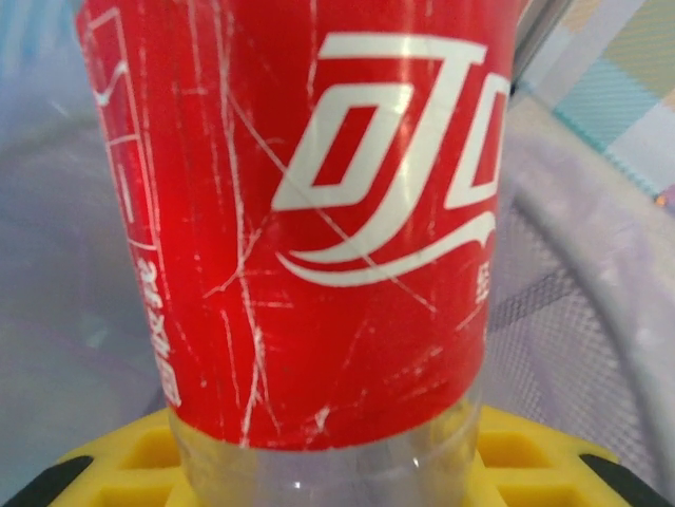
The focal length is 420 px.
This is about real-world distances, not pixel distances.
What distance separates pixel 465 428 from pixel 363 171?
1.64 inches

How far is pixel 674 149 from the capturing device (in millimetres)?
490

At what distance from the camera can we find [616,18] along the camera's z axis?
456mm

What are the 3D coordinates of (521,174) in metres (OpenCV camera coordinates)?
(0.233, -0.098, 0.506)

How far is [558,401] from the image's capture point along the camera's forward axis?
40.3 cm

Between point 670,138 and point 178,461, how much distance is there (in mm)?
621

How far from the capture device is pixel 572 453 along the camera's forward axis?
62mm

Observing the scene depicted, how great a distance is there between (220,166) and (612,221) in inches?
22.40

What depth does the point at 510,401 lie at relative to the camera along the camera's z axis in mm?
396

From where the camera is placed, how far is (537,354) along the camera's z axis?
420 millimetres

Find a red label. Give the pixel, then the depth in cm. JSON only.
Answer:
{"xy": [316, 232], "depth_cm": 4.8}

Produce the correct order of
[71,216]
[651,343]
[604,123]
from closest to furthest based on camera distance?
[71,216], [651,343], [604,123]

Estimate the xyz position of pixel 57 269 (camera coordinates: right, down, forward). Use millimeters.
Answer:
(-171, 9, 256)

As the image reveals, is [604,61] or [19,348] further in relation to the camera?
[604,61]

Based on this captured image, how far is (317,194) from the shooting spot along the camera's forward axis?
47 millimetres

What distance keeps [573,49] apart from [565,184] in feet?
0.549

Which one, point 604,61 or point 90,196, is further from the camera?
point 604,61

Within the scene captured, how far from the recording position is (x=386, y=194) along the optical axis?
4.9cm
